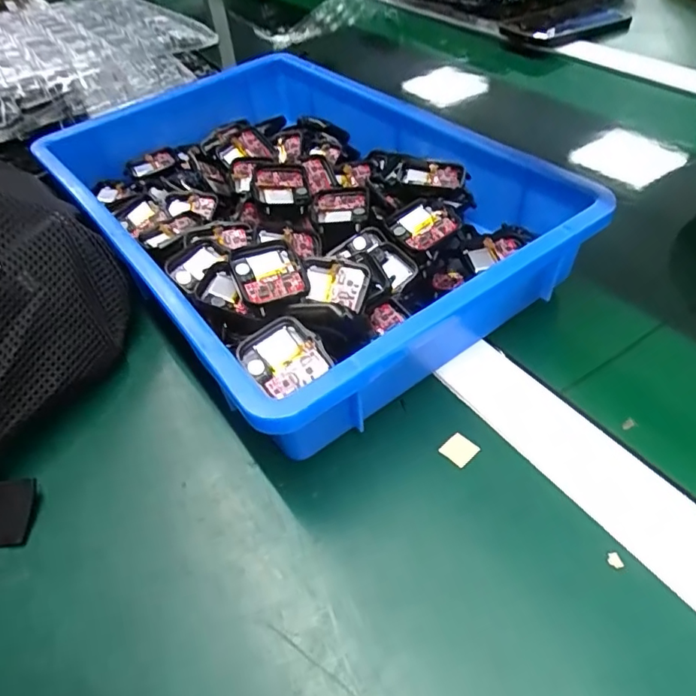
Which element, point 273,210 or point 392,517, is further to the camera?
point 273,210

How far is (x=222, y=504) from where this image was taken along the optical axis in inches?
10.75

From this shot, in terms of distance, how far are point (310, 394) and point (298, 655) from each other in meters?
0.108

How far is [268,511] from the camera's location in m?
0.267

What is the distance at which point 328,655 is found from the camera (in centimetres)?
22.4

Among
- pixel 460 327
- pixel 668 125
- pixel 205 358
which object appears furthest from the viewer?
pixel 668 125

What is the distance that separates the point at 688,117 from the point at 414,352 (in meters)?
0.957

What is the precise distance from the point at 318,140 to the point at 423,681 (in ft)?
1.265

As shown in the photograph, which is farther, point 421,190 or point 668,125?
point 668,125

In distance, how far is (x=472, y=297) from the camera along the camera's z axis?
272 mm

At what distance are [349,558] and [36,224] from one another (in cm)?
25.6

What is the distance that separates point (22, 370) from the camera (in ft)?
0.962

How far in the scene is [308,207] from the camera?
0.351 meters

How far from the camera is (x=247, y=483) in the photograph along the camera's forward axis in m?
0.279

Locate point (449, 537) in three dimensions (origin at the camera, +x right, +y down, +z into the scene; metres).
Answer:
(0.048, 0.089, 0.253)

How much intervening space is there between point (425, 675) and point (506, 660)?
33 millimetres

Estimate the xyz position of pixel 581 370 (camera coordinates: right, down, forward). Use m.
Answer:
(0.137, 0.013, 0.319)

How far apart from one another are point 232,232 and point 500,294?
168 millimetres

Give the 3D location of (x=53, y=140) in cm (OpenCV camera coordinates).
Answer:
(-24.3, -17.2, 44.7)

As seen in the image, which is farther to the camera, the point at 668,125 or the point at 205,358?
the point at 668,125

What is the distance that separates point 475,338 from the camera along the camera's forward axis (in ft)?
1.056

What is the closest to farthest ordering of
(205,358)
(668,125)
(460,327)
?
1. (205,358)
2. (460,327)
3. (668,125)

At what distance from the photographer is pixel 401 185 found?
35.4 cm
